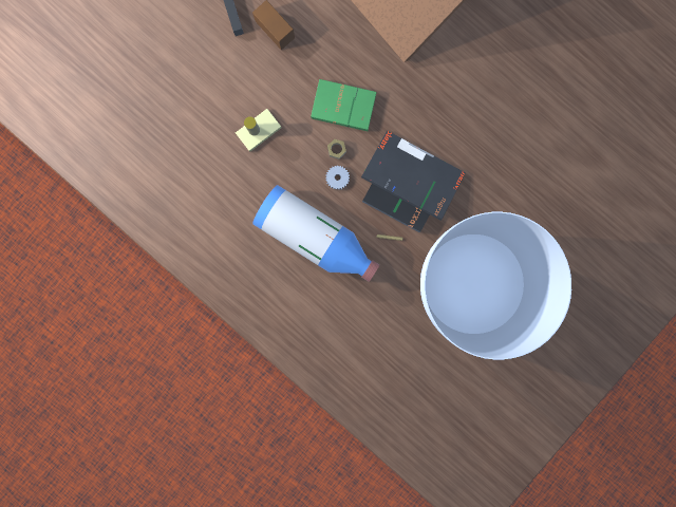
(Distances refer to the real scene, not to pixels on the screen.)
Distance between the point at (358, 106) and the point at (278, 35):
15.7 cm
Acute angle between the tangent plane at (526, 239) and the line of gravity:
7 degrees
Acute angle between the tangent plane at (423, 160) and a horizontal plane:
15 degrees
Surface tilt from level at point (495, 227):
81 degrees
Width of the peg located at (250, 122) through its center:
1.7 cm
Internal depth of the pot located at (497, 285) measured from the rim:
15.9 cm
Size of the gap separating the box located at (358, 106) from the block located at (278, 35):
7.5 cm
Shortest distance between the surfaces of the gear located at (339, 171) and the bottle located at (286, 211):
4.6 cm
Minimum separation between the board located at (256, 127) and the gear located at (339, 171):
9.7 cm
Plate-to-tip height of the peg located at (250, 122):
5.1 cm
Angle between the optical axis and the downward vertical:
2 degrees
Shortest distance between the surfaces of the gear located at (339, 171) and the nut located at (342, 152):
1.1 cm
